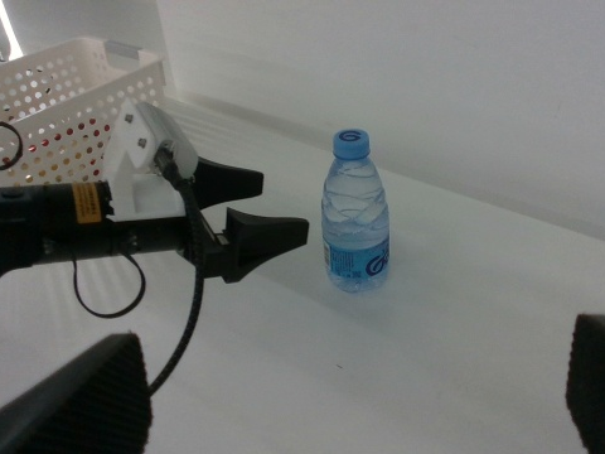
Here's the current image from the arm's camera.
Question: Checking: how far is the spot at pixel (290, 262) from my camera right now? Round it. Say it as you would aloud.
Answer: sixty-two centimetres

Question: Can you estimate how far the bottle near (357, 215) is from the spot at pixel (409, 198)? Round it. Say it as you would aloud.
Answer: twenty-one centimetres

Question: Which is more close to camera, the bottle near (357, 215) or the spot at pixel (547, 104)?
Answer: the bottle near (357, 215)

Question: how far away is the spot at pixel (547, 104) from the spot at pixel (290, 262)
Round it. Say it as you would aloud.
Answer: thirty-three centimetres

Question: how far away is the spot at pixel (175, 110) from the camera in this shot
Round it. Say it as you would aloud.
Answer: ninety-five centimetres

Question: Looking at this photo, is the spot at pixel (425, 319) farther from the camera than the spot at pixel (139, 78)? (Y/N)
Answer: N

